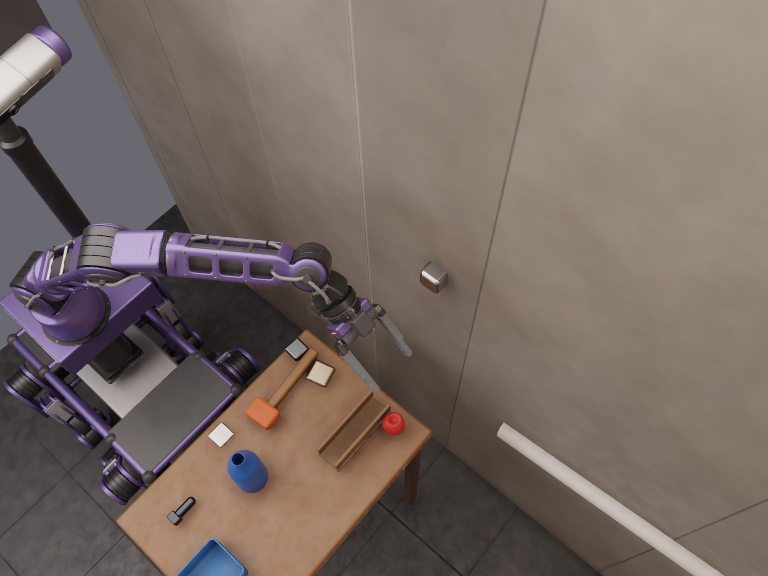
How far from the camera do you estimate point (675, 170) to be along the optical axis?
30.95 inches

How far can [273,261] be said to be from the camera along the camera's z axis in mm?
1123

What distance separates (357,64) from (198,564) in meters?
1.052

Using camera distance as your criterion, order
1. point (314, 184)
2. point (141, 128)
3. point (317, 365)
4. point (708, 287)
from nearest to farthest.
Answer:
point (708, 287)
point (314, 184)
point (317, 365)
point (141, 128)

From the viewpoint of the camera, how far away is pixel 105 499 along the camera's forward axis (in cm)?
225.6

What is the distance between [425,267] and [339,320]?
0.279m

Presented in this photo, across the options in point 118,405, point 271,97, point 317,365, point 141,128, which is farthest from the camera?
point 141,128

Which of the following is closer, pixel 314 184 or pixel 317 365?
pixel 314 184

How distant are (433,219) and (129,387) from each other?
1.082 metres

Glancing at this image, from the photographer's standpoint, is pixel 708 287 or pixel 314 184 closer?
pixel 708 287

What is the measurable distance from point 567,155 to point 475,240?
33.6cm

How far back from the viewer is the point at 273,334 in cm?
252.4

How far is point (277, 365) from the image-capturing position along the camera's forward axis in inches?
64.99

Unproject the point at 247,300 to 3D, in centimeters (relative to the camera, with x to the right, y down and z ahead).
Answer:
(-51.2, 4.7, 259.2)

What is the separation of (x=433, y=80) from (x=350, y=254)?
739mm

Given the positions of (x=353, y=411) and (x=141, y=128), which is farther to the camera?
(x=141, y=128)

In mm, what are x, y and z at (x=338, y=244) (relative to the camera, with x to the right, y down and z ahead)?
(-110, -105, 1671)

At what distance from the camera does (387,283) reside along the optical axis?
1.632 m

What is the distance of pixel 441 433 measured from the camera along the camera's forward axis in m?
2.233

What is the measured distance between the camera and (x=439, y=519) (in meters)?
2.207

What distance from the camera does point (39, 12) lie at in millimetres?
3043

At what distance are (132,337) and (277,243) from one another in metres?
0.979

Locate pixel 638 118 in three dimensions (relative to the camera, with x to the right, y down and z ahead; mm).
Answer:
(283, -189, 770)
